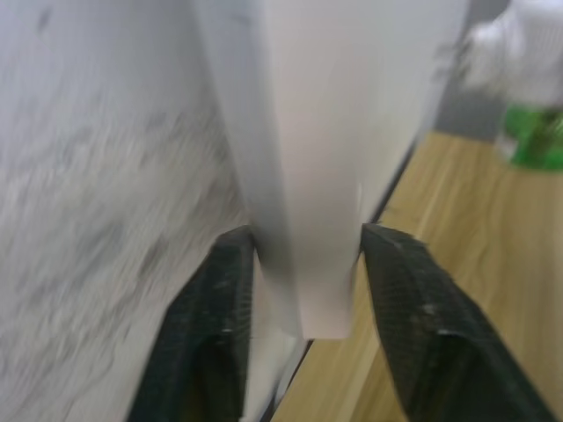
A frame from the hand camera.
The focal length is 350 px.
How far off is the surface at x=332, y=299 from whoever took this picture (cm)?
approx. 10.1 cm
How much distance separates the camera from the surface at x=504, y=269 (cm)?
approx. 35.2 cm
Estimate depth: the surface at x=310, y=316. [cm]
approx. 10.5 cm
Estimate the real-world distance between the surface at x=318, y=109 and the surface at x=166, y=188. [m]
approx. 0.053 m
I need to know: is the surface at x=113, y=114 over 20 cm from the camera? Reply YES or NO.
NO
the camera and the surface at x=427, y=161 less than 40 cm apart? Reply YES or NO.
NO
